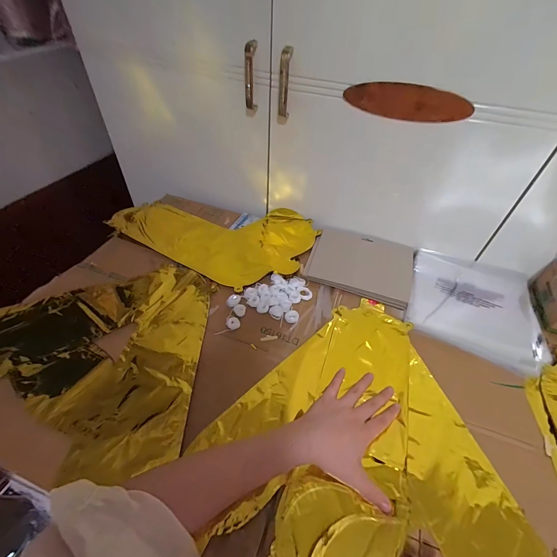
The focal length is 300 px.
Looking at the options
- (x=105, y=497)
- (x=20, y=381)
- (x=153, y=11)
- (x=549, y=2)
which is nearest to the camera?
(x=105, y=497)

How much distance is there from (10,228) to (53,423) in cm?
56.2

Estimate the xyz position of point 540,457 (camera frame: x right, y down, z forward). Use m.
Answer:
(0.330, 0.226, 0.372)

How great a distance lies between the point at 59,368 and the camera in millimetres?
420

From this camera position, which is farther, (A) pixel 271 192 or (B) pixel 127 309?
(A) pixel 271 192

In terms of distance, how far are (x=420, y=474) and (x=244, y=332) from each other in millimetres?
292

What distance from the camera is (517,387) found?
17.34 inches

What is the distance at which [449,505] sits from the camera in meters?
0.333

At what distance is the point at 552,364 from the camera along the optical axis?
1.496ft

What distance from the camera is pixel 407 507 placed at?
1.087 ft

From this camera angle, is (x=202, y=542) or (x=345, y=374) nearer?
(x=202, y=542)

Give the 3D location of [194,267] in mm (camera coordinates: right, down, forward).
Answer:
(-159, -20, 562)

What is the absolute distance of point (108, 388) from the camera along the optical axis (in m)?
0.399

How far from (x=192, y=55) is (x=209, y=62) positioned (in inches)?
2.32

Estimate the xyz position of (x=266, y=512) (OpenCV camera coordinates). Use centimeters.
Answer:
(-1.4, 25.6, 32.3)

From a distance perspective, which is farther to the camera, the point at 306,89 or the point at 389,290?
the point at 389,290

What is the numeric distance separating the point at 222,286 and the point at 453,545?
445 millimetres

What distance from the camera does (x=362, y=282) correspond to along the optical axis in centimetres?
69.7

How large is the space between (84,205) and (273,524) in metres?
1.007

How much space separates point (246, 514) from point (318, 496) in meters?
0.081

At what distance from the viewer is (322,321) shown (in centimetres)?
49.7

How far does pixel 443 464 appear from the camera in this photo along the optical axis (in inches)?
14.22

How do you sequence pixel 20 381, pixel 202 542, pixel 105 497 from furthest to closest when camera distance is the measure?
pixel 20 381 → pixel 202 542 → pixel 105 497
